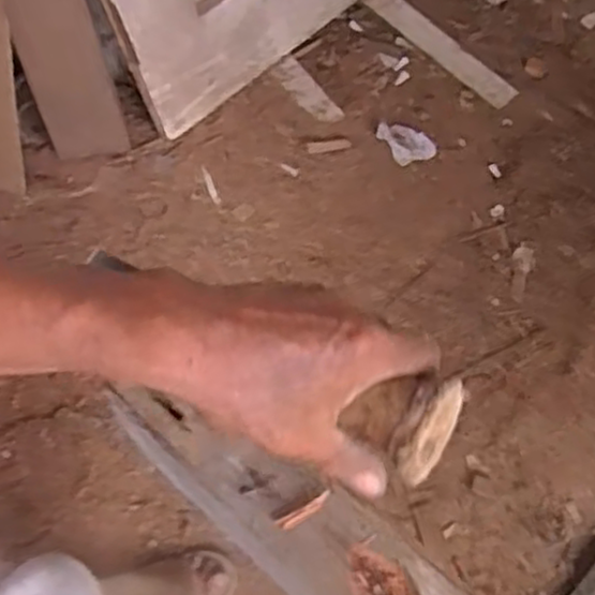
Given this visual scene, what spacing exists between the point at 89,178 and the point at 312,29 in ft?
1.598

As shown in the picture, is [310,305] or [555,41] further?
[555,41]

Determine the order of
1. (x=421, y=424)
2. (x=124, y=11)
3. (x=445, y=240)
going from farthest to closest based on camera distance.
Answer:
1. (x=445, y=240)
2. (x=124, y=11)
3. (x=421, y=424)

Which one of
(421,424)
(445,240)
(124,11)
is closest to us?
(421,424)

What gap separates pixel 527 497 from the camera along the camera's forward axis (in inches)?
47.14

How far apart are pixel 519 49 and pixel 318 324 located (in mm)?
1295

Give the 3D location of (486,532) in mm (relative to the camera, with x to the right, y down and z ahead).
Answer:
(277, 343, 1161)

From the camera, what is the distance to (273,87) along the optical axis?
1.502 meters

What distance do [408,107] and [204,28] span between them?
0.389 meters

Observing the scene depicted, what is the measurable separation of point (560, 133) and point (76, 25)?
33.15 inches

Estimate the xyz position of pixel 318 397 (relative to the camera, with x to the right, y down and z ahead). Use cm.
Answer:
(1.0, 4.6, 37.0)

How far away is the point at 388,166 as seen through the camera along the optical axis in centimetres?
143.4

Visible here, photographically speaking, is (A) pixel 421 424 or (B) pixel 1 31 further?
(B) pixel 1 31

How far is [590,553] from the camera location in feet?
3.774

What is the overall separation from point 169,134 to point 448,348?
2.022 feet

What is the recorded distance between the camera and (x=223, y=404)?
1.171ft

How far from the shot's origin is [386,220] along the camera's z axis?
1408 mm

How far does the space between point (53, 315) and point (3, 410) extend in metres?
1.029

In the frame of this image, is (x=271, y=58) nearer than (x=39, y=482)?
No

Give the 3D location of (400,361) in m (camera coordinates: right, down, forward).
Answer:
(0.050, 0.031, 0.383)

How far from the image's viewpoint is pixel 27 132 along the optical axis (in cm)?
147.1

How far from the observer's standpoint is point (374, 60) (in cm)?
150.6

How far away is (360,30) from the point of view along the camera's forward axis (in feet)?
5.046
